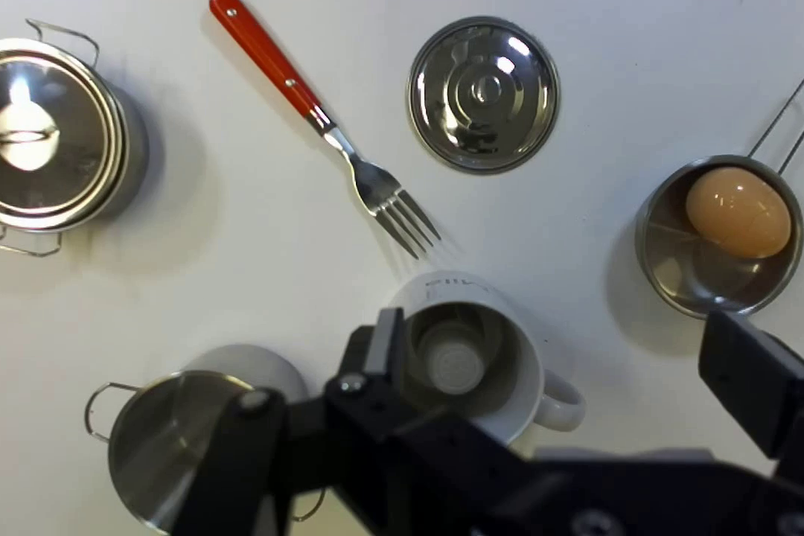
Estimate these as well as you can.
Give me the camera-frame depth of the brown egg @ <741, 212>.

0.311 m

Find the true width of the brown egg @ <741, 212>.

0.061 m

